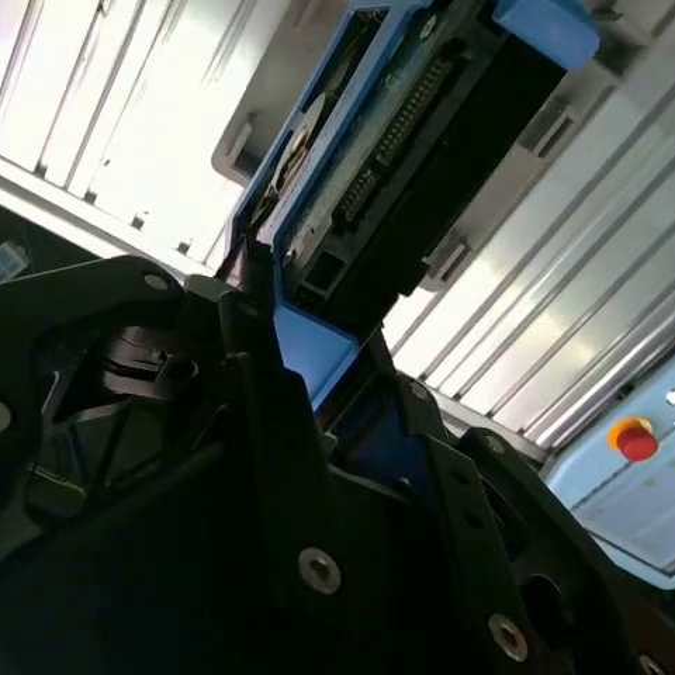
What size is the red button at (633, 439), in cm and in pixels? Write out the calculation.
Physical size ≈ 3.0 cm
Opposite edges: (624, 430), (650, 456)
Size in pixels = √((650 − 624)² + (456 − 430)²) = 37 px
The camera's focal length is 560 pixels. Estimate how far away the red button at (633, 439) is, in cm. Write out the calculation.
Distance from the camera = focal length × physical size / size in pixels = 560 × 3.0 / 37 = 45.4 cm
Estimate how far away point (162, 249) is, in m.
0.444
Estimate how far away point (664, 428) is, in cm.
48.5
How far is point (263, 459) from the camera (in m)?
0.075
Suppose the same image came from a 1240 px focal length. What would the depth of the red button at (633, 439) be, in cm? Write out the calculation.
Distance from the camera = focal length × physical size / size in pixels = 1240 × 3.0 / 37 = 100.5 cm
